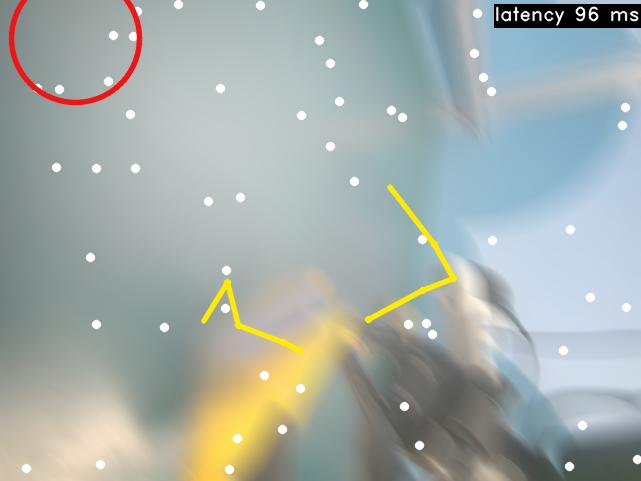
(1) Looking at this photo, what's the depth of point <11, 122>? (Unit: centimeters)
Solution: 10.3 centimeters
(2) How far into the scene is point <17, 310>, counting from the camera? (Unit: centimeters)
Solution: 10.1 centimeters
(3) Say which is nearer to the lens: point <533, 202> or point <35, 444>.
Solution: Point <35, 444>
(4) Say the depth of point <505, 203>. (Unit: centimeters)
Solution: 59.6 centimeters
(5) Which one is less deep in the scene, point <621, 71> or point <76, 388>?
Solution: Point <76, 388>
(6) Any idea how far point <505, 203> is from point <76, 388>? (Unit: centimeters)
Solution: 71.7 centimeters
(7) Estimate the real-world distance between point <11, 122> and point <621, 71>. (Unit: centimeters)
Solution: 81.0 centimeters
